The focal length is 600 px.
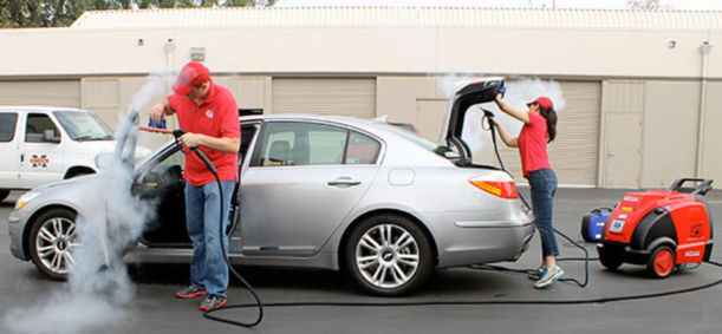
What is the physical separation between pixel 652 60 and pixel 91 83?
53.5 feet

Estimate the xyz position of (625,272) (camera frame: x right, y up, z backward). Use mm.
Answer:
(2559, -1017, -5789)

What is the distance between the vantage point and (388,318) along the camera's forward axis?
425cm

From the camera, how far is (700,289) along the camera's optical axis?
5125 millimetres

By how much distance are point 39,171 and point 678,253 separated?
386 inches

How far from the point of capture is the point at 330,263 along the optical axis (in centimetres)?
479

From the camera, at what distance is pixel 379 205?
4.68 m

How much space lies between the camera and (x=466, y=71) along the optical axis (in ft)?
54.9

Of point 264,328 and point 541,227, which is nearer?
point 264,328

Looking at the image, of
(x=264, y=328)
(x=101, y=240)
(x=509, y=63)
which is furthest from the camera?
(x=509, y=63)

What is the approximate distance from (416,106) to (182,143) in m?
13.6

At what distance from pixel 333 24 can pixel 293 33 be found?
3.95ft

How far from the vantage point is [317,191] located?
477 cm

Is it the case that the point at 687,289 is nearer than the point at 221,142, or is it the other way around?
the point at 221,142

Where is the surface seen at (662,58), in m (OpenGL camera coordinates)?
(8.51, 3.07, -16.91)

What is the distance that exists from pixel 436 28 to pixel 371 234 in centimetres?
1291

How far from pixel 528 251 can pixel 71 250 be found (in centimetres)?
479

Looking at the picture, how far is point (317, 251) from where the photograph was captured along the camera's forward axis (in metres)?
4.79

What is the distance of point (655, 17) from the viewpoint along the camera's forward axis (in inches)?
723

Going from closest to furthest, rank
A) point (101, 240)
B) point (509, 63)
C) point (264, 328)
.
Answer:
1. point (264, 328)
2. point (101, 240)
3. point (509, 63)

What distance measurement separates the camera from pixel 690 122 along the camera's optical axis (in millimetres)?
17109

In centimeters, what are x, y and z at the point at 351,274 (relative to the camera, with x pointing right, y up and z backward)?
(-8, -85, -476)

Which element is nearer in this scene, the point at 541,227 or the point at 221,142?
the point at 221,142
